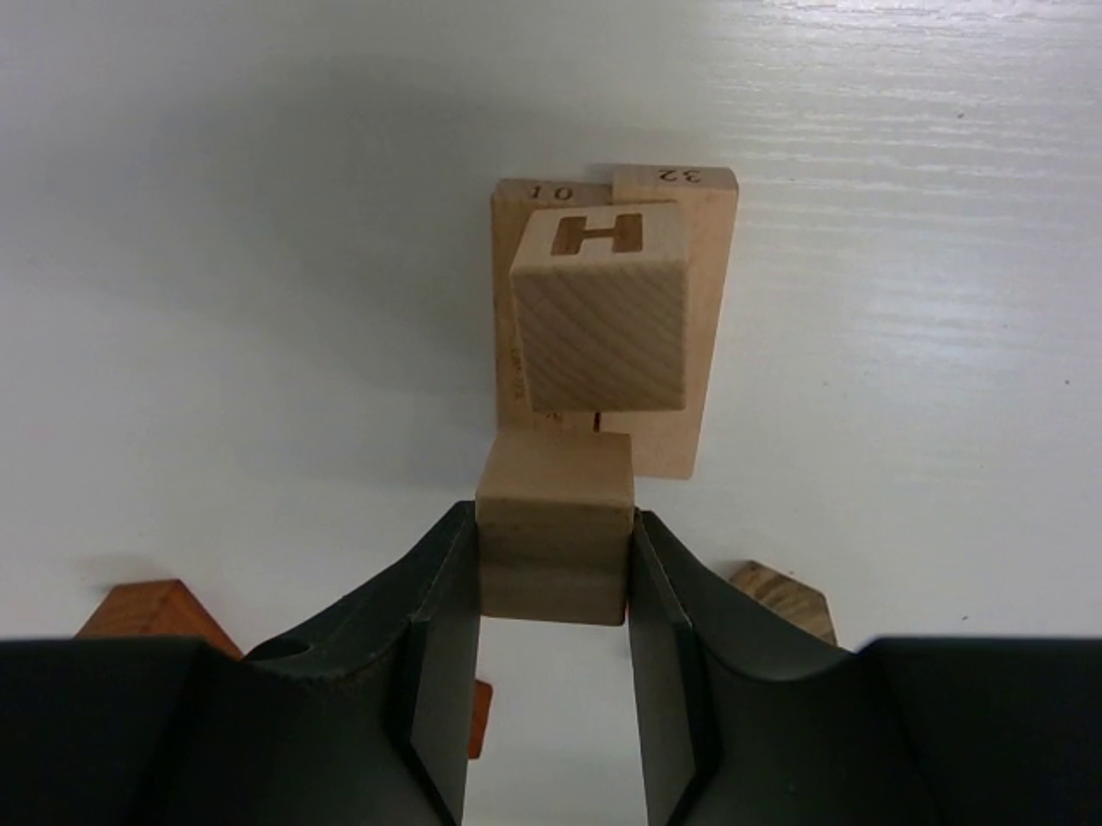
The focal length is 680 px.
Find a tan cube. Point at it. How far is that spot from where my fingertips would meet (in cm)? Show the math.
Where the fingertips would meet: pixel (550, 519), depth ~ 14.9 cm
Tan cube: pixel (598, 274), depth ~ 11.3 cm
Ahead = object depth - fingertip depth = 11.3 - 14.9 = -3.6 cm
Right of the fingertips ~ 0.9 cm
Down from the fingertips ~ -4.6 cm
Total distance = sqrt(ahead**2 + right**2 + down**2) = sqrt((-3.6)**2 + 0.9**2 + (-4.6)**2) = 5.9 cm
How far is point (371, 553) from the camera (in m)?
0.224
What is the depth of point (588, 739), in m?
0.281
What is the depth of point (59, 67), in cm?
14.2
